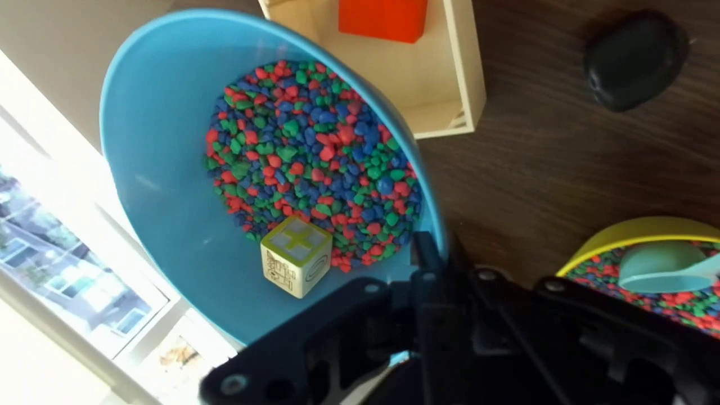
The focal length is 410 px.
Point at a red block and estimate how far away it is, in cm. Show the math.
Position in the image: (382, 20)
Edges: (338, 21), (424, 21)
Span in pixels = 424 - 338 = 86 px
Physical span ≈ 6.5 cm
Distance = focal length * physical span / span in pixels = 410 * 6.5 / 86 = 31.0 cm
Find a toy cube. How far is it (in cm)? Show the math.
Position in the image: (296, 256)
Edges: (275, 285), (314, 225)
Span in pixels = sqrt((314 - 275)^2 + (285 - 225)^2) = 72 px
Physical span ≈ 4.0 cm
Distance = focal length * physical span / span in pixels = 410 * 4.0 / 72 = 22.8 cm
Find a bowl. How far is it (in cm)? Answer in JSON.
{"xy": [163, 152], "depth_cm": 21.6}
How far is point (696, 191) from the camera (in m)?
0.315
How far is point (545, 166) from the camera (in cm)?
34.6
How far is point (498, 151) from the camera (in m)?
0.353
